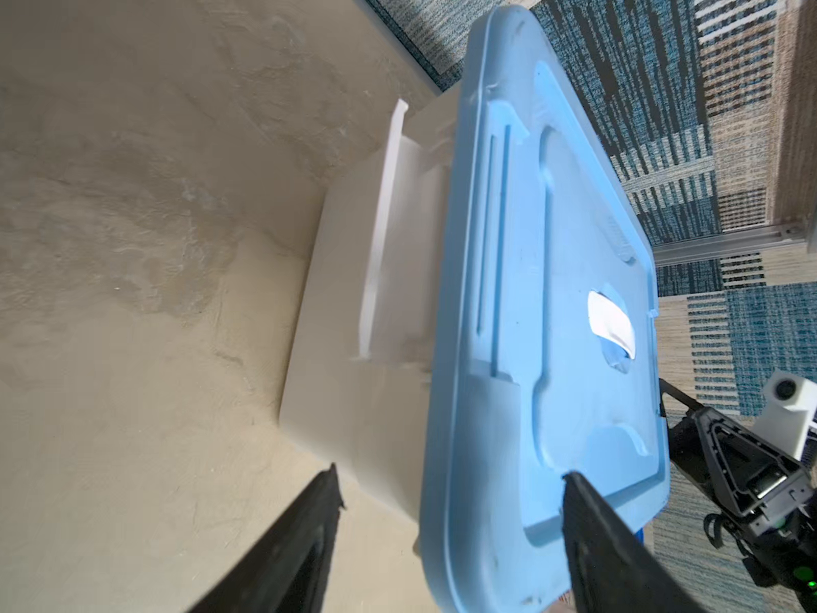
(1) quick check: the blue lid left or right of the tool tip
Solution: right
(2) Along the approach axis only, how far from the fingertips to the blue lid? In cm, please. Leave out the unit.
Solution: 4.5
